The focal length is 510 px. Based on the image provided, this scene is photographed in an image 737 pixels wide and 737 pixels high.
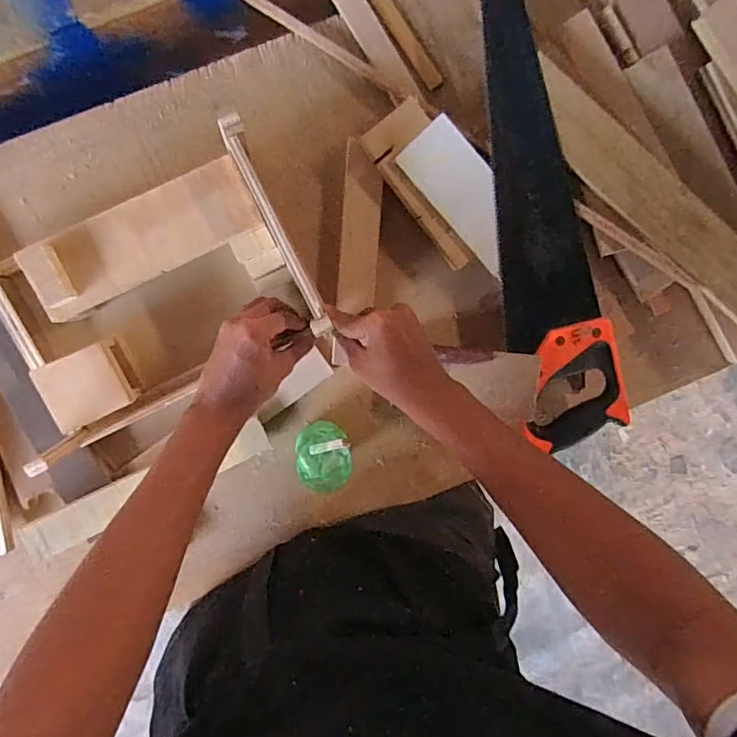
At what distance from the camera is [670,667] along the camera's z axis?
0.340 metres

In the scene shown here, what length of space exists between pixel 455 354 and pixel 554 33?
0.359m

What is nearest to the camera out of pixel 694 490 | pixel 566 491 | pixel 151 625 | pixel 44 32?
pixel 151 625

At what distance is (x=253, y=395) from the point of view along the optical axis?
0.449 meters

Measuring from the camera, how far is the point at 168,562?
0.375m

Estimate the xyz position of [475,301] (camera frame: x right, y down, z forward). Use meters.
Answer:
(0.117, -0.075, 0.563)

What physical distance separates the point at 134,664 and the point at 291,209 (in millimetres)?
414

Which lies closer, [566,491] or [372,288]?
[566,491]

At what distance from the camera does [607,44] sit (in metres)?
0.525

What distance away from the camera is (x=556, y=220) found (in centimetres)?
52.5

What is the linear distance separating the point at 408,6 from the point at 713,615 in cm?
59.1

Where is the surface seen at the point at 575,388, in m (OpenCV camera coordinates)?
(0.228, 0.019, 0.580)

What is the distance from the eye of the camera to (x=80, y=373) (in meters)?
0.458

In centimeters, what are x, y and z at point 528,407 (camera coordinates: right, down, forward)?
(16.7, 3.9, 54.9)

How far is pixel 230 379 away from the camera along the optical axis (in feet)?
1.427

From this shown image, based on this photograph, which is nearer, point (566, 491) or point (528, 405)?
point (566, 491)

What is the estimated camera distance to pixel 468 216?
527 millimetres

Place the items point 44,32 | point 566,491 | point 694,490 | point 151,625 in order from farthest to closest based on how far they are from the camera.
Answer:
point 694,490
point 44,32
point 566,491
point 151,625

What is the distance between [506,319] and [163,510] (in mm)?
385

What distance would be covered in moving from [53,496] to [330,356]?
323 mm

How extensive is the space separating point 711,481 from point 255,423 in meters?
1.506

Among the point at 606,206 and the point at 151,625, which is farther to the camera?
the point at 606,206

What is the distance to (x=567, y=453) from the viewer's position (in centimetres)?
145.7
